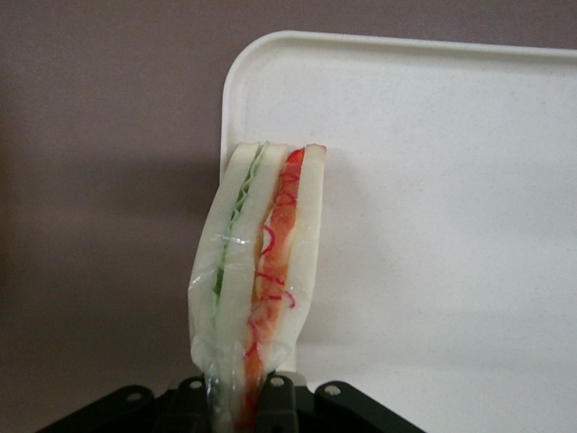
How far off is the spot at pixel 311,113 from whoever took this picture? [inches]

7.6

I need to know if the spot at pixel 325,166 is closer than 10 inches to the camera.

Yes.

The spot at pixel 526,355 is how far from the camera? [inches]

8.4

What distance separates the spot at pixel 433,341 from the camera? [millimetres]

218

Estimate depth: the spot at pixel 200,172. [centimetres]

21.0

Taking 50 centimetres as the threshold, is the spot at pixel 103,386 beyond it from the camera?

No.

